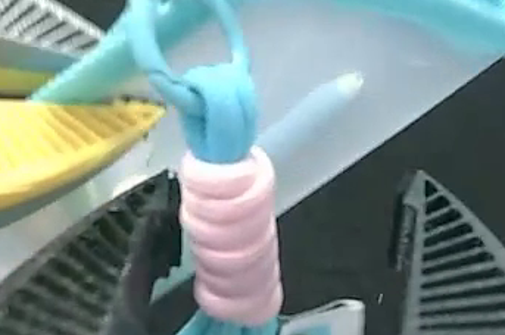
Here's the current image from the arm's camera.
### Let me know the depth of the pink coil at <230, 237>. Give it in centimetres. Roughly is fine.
roughly 12 centimetres

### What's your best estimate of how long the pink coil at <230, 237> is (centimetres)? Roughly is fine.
roughly 3 centimetres

